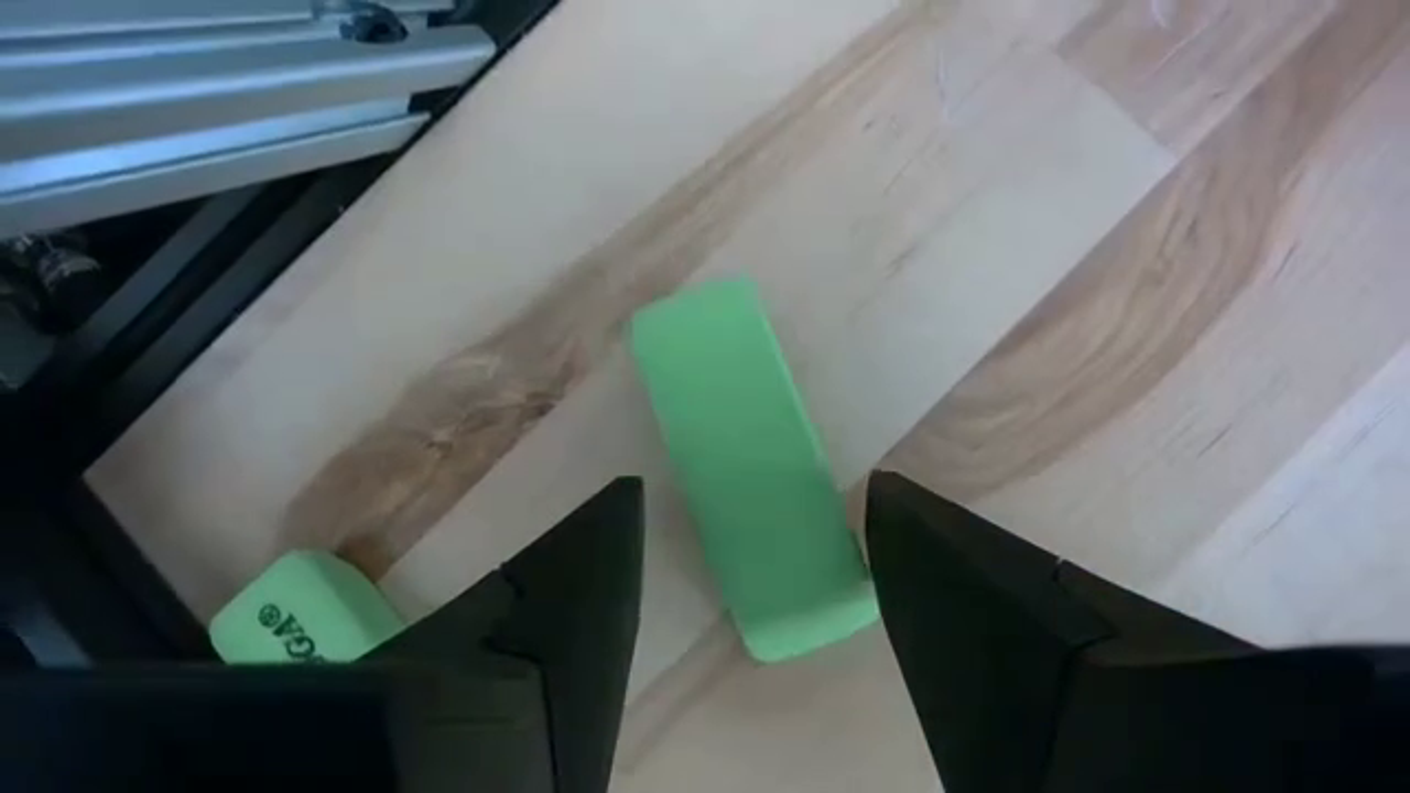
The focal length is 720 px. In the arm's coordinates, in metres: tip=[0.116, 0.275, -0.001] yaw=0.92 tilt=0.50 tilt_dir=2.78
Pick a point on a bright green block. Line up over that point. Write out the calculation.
Bright green block: pixel (745, 468)
Where the gripper would land: (771, 513)
Offset right in the picture ≈ -0.003 m
Offset up in the picture ≈ 0.007 m
Picture right, in the arm's axes = (cos(yaw), sin(yaw)) = (cos(0.92), sin(0.92)) = (0.606, 0.796)
Picture up, in the arm's axes = (-sin(yaw), cos(yaw)) = (-0.796, 0.606)
Move = offset right * picture right + offset up * picture up = -0.003 * (0.606, 0.796) + 0.007 * (-0.796, 0.606) = (-0.007, 0.002) m
Goal = tip + move = (0.116, 0.275) + (-0.007, 0.002) = (0.109, 0.277) m
Distance to move = sqrt((-0.007)^2 + 0.002^2) = 0.007 m
Lined up before the move (within 0.02 m)? 0.007 < 0.02, so yes
